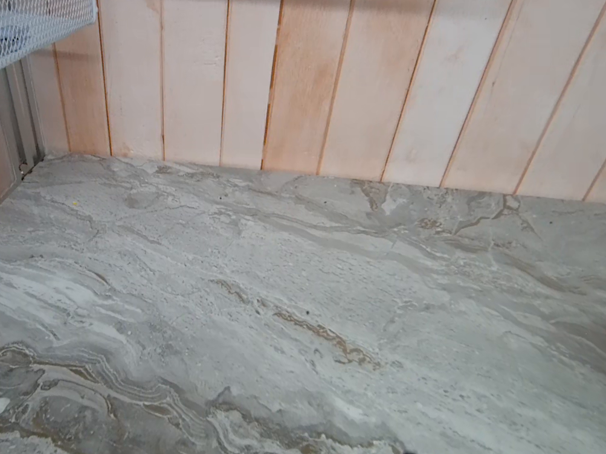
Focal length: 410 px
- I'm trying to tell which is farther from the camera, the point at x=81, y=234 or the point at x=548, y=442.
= point at x=81, y=234
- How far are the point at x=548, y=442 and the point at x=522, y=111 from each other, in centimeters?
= 33.3
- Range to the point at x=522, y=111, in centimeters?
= 49.4
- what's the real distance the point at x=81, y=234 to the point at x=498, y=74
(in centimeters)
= 42.6
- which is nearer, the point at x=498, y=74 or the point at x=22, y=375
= point at x=22, y=375
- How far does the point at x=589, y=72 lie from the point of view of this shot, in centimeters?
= 48.1
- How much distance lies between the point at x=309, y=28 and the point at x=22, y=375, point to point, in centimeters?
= 38.7
